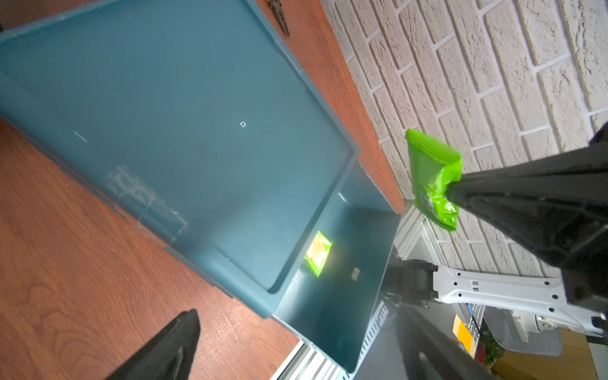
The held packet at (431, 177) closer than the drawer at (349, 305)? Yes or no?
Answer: yes
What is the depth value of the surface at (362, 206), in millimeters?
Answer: 314 mm
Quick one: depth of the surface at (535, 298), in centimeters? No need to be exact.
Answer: 33 cm
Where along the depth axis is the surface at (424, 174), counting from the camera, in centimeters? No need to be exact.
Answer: 16 cm
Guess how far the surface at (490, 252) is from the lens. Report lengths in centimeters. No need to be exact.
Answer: 64 cm
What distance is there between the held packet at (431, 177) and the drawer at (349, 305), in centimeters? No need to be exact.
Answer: 16 cm
